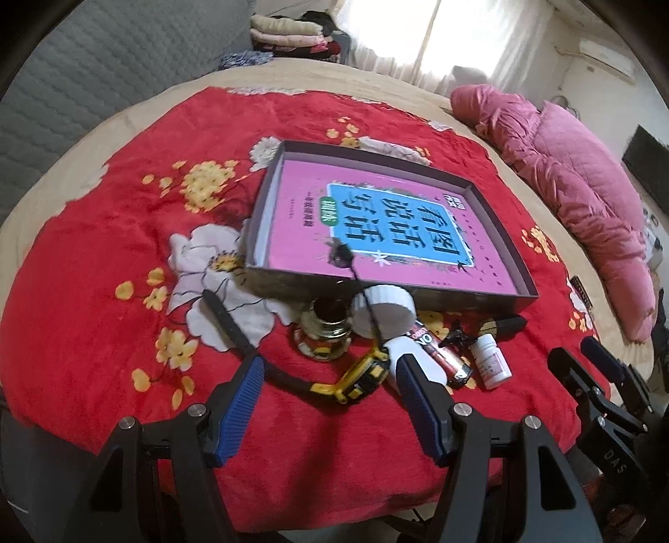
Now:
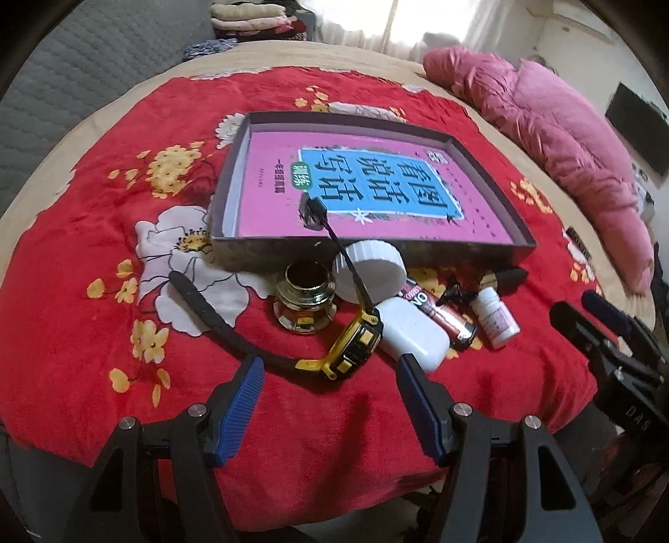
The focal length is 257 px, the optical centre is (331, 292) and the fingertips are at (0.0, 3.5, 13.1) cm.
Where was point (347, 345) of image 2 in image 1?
[359, 376]
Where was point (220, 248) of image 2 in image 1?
[253, 275]
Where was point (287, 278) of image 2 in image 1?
[312, 311]
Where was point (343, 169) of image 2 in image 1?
[367, 209]
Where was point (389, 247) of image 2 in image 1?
[404, 293]
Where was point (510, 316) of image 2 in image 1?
[504, 361]
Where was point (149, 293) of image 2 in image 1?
[181, 306]
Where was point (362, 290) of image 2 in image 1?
[376, 329]
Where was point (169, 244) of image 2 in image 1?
[203, 262]
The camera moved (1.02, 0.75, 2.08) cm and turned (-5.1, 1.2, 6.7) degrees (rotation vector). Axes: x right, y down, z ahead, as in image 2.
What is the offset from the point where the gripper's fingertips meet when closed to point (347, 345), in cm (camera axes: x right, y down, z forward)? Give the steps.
Same point in image 1: (359, 376)
Lens distortion: too large to triangulate
Estimated depth: about 12.5 cm
Right of the camera = (x - centre x) * depth / focal length = (347 - 331) * 12.5 / 257 = 0.8 cm
Down from the camera = (y - centre y) * depth / focal length = (345 - 292) * 12.5 / 257 = 2.6 cm
From the fingertips = (right, down, depth) - fingertips = (0.8, 2.6, 12.5) - (0.0, 3.5, 13.1) = (0.8, -0.9, -0.6) cm
Between the fingers? yes
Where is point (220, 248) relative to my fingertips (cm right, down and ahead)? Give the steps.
Same point in image 1: (253, 275)
Lens distortion: too large to triangulate
Estimated depth: about 15.3 cm
Right of the camera: about -7.1 cm
Down from the camera: about -2.8 cm
From the fingertips = (right, down, depth) - fingertips = (-7.1, -2.8, 15.3) - (0.0, 3.5, 13.1) = (-7.1, -6.3, 2.2) cm
Between the fingers? no
